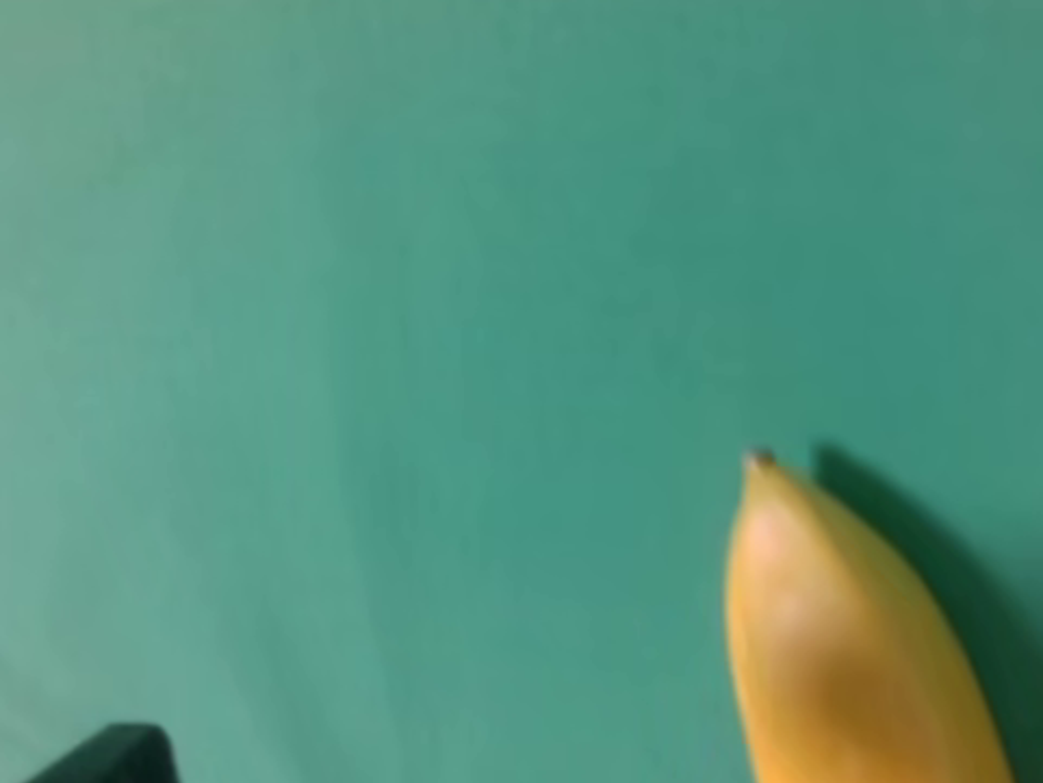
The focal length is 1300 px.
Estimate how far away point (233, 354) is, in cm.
22.1
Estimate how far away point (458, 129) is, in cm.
19.0
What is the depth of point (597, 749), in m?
0.219
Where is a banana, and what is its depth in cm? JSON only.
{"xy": [881, 768], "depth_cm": 16.4}
